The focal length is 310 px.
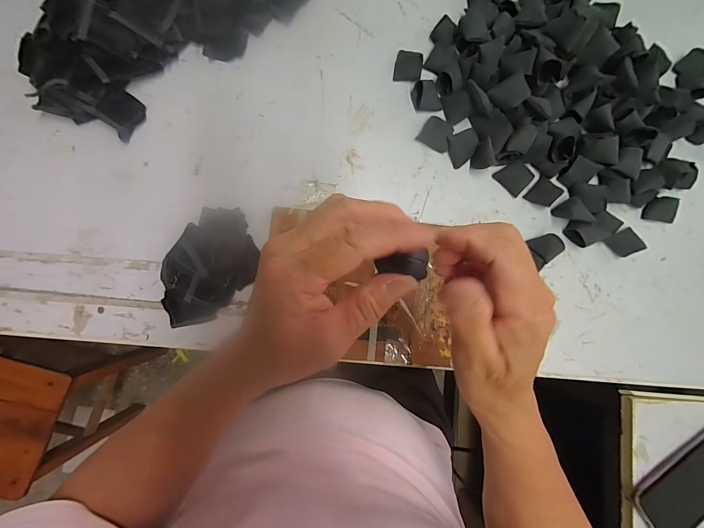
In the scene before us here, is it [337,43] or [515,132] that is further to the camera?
[337,43]

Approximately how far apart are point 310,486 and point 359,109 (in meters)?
0.42

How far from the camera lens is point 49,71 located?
0.36 meters

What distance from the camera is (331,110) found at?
0.42 m

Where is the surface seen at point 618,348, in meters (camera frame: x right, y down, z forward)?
(0.359, 0.113, 0.422)

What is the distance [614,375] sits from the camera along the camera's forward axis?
416mm

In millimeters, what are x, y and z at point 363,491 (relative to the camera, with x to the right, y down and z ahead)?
(9, 179, 246)

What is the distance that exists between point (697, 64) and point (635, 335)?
16.15 inches

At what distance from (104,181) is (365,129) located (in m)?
0.34

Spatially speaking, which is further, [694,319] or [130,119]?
[694,319]

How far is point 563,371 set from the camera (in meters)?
0.41

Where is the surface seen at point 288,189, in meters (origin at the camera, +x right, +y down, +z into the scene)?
(-0.081, -0.096, 0.404)

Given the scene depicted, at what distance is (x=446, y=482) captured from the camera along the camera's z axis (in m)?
0.33

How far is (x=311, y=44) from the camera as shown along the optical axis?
43.1 cm

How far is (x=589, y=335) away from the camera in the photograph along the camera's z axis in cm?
42.1

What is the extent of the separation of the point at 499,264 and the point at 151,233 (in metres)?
0.39

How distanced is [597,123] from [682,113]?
135 mm

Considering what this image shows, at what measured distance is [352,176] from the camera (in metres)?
0.41

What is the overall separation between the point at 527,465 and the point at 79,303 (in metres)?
0.47

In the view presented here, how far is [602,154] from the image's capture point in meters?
0.41

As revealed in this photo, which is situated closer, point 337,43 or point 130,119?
point 130,119
